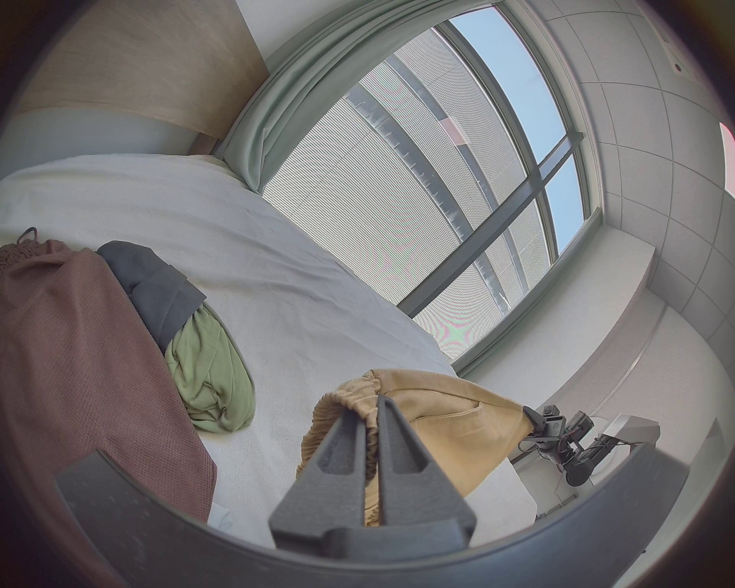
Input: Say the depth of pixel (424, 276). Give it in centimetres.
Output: About 154.2 cm
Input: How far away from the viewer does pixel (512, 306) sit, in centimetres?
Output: About 185.0 cm
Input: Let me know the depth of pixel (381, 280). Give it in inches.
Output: About 56.7 in
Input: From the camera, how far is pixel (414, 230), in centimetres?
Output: About 130.0 cm
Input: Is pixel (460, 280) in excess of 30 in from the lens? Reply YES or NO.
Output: YES
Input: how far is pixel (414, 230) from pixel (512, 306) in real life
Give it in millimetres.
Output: About 1482 mm
